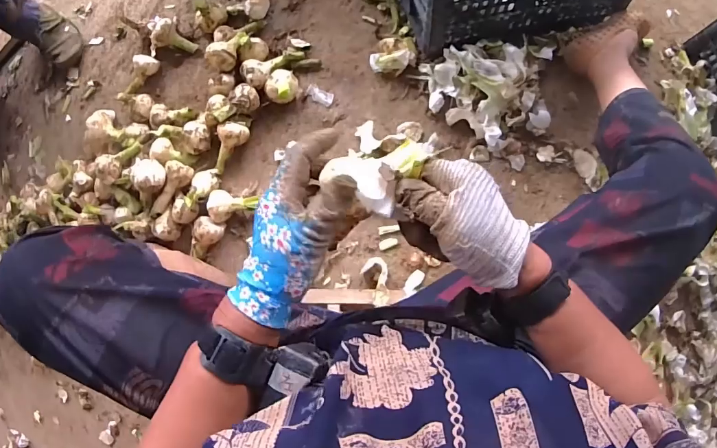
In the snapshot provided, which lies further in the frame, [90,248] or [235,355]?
[90,248]

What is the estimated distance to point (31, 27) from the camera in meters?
0.62

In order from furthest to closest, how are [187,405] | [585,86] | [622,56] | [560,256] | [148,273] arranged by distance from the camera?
[585,86]
[622,56]
[560,256]
[148,273]
[187,405]

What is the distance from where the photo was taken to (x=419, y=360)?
29.2cm

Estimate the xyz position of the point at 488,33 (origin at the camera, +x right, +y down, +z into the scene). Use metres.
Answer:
(0.234, -0.338, 0.670)

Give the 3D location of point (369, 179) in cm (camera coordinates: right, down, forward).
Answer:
(0.8, -3.2, 30.3)

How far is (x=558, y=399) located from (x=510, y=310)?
95mm

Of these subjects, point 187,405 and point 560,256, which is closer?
point 187,405

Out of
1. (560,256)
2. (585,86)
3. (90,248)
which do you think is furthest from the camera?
(585,86)

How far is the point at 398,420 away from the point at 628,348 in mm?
217

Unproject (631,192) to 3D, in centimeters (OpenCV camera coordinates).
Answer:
(32.0, -4.0, 41.8)

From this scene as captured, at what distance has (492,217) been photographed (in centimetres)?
28.8

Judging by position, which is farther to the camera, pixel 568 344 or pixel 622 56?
pixel 622 56

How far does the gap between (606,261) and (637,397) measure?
160 millimetres

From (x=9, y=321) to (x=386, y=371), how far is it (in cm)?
32.3

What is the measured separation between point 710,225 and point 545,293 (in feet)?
0.86

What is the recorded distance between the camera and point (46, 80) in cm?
77.8

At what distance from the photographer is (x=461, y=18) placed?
24.08 inches

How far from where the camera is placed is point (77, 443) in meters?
0.73

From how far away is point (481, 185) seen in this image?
294 millimetres

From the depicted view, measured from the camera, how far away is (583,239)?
16.65 inches

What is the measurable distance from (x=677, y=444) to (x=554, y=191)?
55.4 cm

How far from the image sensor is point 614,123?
1.688 feet
